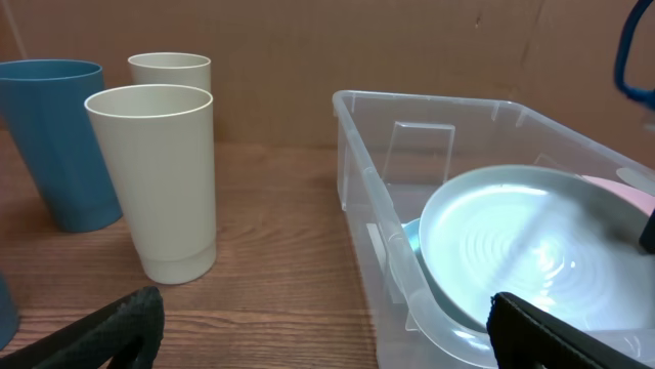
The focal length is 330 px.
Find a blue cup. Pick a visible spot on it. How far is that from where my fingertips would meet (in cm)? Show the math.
Where the fingertips would meet: pixel (325, 303), depth ≈ 9.5 cm
Blue cup: pixel (46, 86), depth ≈ 27.8 cm
Forward = object depth - fingertip depth = 27.8 - 9.5 = 18.3 cm
Right of the fingertips ≈ -23.8 cm
Down from the fingertips ≈ -11.7 cm
Total distance = √(forward² + right² + down²) = √(18.3² + (-23.8)² + (-11.7)²) = 32.2 cm
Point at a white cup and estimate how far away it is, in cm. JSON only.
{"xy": [176, 70], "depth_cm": 35.9}
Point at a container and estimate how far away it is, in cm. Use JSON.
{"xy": [417, 138], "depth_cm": 47.8}
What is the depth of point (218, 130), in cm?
59.4
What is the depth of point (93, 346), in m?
0.068
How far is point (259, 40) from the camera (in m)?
0.522
